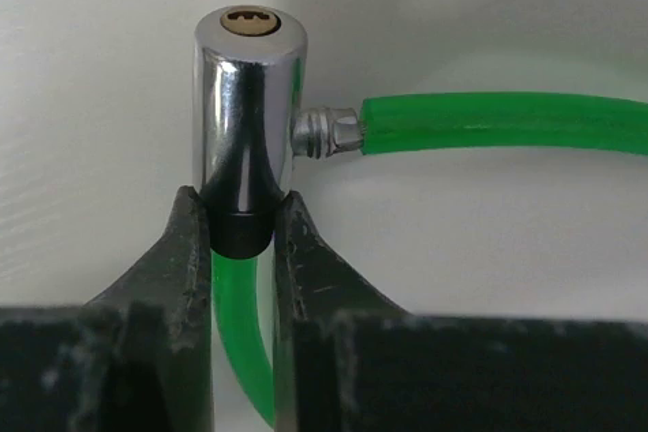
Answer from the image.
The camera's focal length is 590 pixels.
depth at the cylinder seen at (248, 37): 11 cm
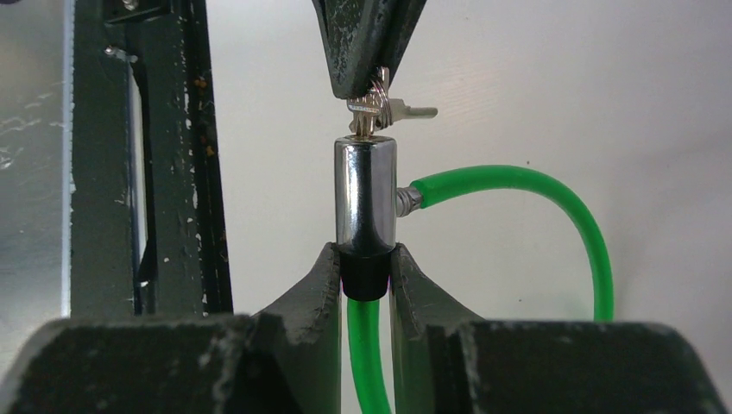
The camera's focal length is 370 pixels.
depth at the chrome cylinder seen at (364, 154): 12 cm
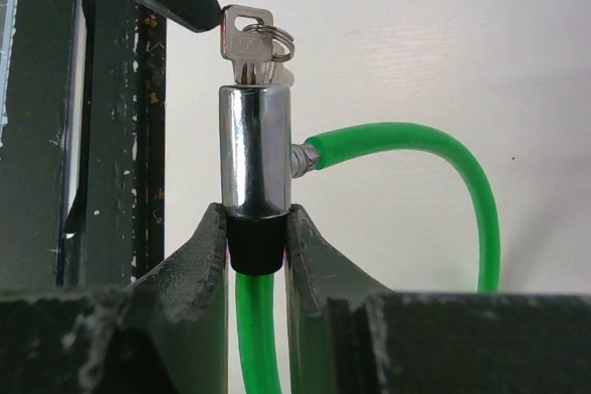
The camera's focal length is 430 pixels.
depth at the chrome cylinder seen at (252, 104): 12 cm
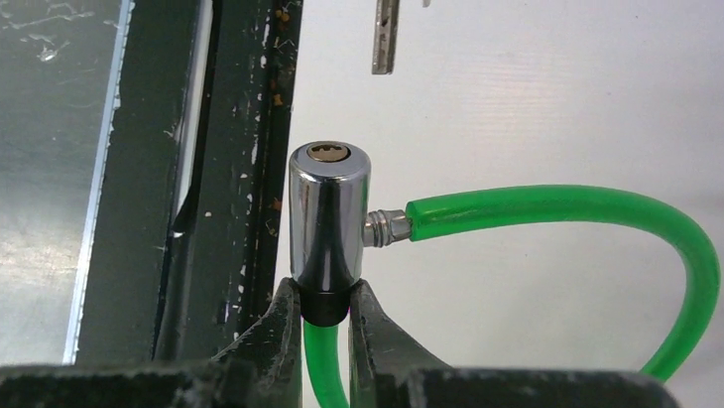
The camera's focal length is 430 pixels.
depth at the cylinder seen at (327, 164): 11 cm
